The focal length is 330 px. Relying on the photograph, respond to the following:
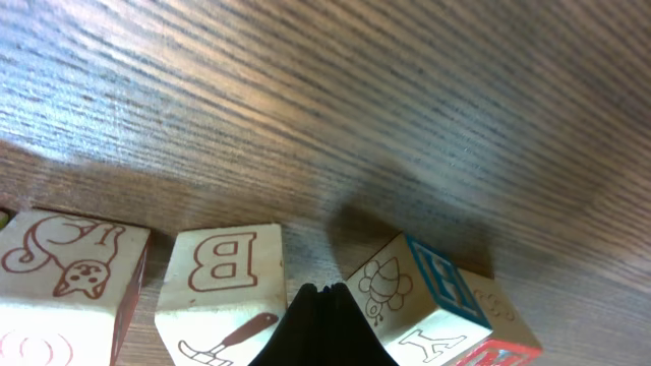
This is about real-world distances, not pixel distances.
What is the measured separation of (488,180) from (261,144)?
0.072 meters

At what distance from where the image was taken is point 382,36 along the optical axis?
7.5 centimetres

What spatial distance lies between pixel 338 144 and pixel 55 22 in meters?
0.065

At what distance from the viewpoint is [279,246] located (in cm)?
9.3

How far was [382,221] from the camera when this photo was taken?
10.9cm

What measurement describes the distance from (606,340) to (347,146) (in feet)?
0.708

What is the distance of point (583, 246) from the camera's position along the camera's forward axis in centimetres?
13.5

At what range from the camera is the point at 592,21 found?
0.263 feet

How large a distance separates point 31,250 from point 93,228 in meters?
0.014

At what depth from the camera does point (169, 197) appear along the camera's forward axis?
9.1 cm

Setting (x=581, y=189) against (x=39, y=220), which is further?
(x=581, y=189)

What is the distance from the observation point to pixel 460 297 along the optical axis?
0.101 meters

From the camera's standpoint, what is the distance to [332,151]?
0.297ft

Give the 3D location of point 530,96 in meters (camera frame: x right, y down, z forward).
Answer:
(0.056, -0.024, 0.090)

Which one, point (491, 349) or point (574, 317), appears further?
point (574, 317)

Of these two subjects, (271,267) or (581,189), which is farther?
(581,189)

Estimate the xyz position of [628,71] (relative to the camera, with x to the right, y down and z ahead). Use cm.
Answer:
(8.3, -3.1, 9.0)
